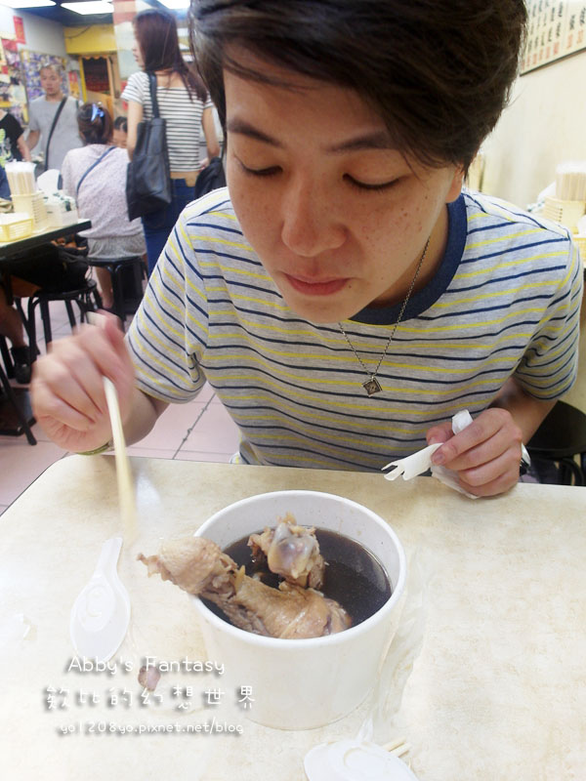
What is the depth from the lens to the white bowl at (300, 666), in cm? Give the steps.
Edge pixels: (300, 490), (300, 731)
Physical span parallel to the image plane ≈ 16.6 cm
Apparent span = 731 − 490 = 241 px
Focal length ≈ 540 px
Depth = focal length × physical span ÷ apparent span = 540 × 16.6 ÷ 241 = 37.2 cm
